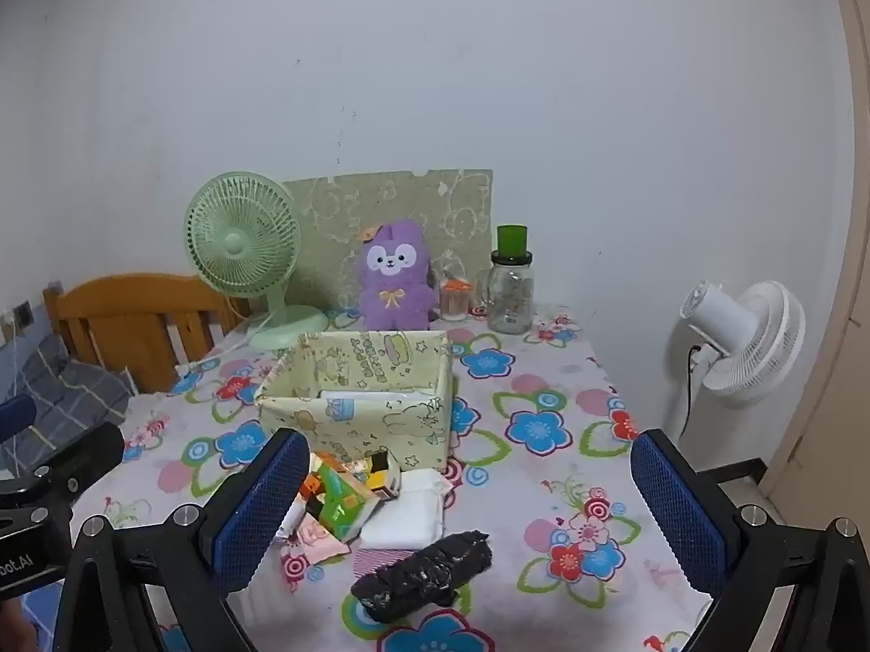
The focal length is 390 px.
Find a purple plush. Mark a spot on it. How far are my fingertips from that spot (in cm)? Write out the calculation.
Where the fingertips would meet: at (473, 428), depth ≈ 12.9 cm
Purple plush: at (395, 298), depth ≈ 66.7 cm
Forward = object depth − fingertip depth = 66.7 − 12.9 = 53.8 cm
Right of the fingertips ≈ -13.3 cm
Down from the fingertips ≈ -7.8 cm
Straight-line distance = √(forward² + right² + down²) = √(53.8² + (-13.3)² + (-7.8)²) = 56.0 cm
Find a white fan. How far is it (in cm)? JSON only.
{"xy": [753, 335], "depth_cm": 62.7}
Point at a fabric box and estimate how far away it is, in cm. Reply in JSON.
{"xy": [332, 360], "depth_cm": 48.9}
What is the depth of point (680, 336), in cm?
86.2
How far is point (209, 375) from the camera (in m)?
0.552
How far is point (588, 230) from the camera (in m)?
0.759
